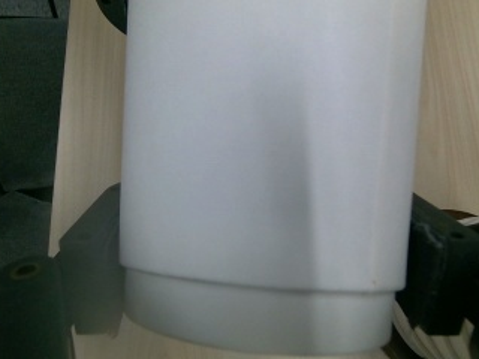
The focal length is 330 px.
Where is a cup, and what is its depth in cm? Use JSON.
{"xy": [264, 150], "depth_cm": 6.3}
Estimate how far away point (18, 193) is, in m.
0.349
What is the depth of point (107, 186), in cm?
21.4
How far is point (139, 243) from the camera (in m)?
0.072
